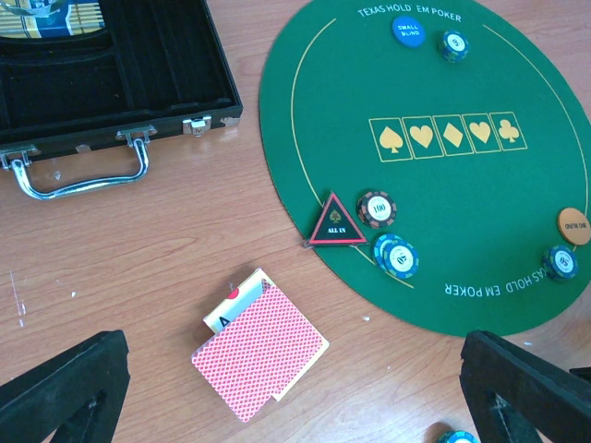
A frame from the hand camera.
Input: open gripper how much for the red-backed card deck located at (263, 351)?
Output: 0.088 m
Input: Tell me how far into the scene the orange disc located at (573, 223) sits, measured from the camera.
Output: 0.453 m
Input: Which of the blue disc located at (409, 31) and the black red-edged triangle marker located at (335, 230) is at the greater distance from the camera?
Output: the blue disc
